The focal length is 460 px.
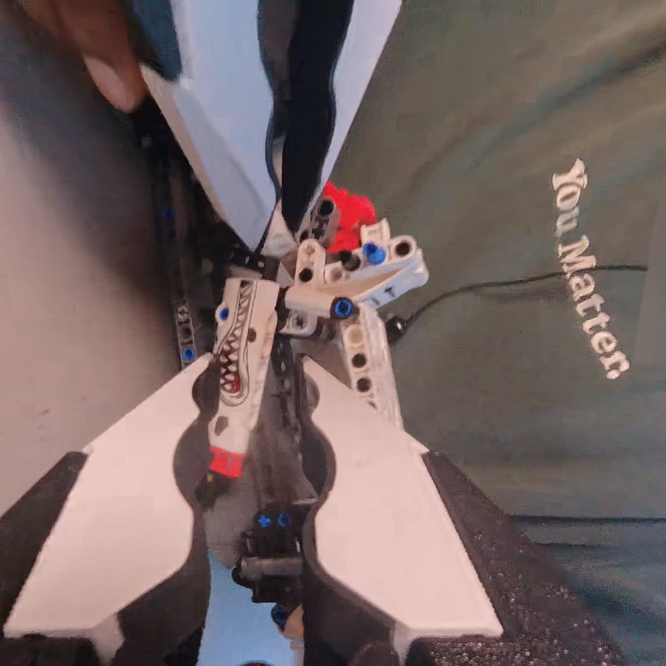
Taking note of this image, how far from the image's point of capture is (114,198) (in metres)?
0.164

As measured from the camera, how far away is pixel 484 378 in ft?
1.010

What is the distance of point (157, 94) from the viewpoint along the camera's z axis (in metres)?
0.106

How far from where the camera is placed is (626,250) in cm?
27.4

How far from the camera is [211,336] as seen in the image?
7.31 inches

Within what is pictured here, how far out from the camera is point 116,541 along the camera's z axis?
66 millimetres

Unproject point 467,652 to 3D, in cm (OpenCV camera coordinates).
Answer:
(1.8, 4.3, 5.8)

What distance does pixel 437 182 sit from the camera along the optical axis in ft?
1.016

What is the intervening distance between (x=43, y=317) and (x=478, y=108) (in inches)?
10.70

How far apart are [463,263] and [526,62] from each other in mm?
105

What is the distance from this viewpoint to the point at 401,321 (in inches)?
10.06

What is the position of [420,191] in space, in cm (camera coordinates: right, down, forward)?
(4.9, -8.2, 31.5)

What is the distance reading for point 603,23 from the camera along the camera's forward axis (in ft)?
0.923

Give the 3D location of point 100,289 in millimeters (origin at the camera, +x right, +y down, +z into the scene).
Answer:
(-81, -14, 150)
